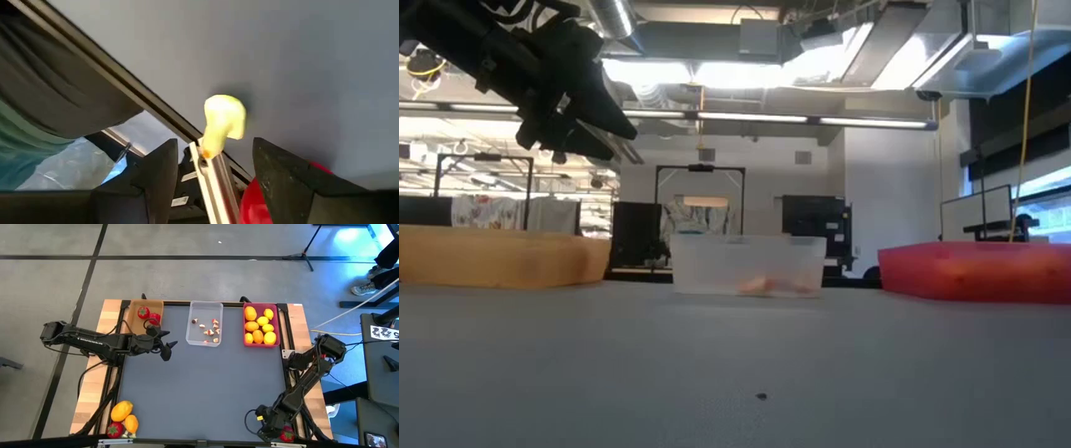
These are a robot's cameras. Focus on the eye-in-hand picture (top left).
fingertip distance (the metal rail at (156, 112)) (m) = 0.058
